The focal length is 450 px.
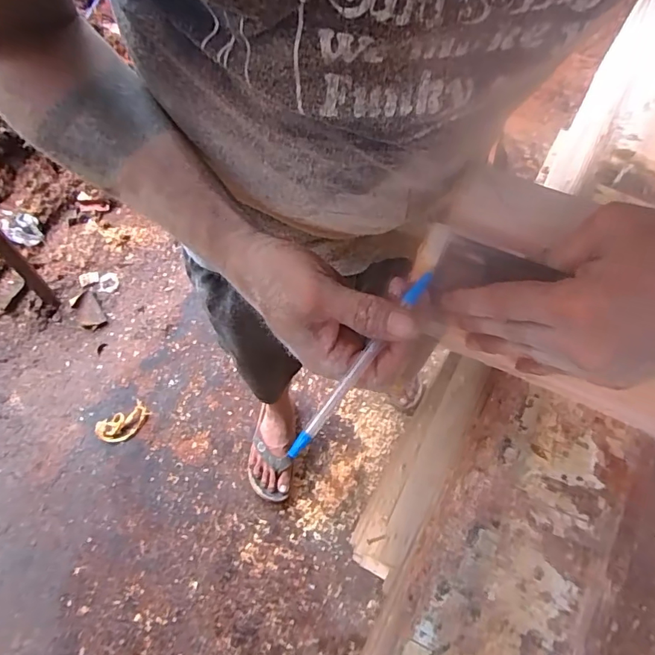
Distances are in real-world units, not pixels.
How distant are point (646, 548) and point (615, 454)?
76 mm

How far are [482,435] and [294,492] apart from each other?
2.794 feet

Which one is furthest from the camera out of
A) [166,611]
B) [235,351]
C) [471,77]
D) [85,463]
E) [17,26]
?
[85,463]

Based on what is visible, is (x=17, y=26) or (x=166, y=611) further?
(x=166, y=611)

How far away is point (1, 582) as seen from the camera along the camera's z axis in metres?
1.016

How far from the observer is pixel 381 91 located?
0.244 meters

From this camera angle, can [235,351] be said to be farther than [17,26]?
Yes

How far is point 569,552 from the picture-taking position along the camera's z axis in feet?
0.980

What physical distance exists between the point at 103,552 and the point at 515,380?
1054 millimetres

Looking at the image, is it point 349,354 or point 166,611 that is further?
point 166,611

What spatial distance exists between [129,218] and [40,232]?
0.261 metres

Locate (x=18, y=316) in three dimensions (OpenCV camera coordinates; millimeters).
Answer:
(-884, -32, 1279)

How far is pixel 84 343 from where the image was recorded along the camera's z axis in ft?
4.114

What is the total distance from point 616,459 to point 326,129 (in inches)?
11.67

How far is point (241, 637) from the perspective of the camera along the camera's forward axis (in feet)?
3.161

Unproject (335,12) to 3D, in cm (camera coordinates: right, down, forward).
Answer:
(0.4, -14.8, 21.5)

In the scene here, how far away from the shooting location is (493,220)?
301 millimetres

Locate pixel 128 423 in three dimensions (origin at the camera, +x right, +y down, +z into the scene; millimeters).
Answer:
(-504, 244, 1133)

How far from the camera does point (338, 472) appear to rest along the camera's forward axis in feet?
3.671

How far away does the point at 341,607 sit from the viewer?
99.2 cm

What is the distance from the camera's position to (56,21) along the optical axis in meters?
0.290

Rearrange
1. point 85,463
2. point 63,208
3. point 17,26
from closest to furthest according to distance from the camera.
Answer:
point 17,26 < point 85,463 < point 63,208

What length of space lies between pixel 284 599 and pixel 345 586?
0.454 ft
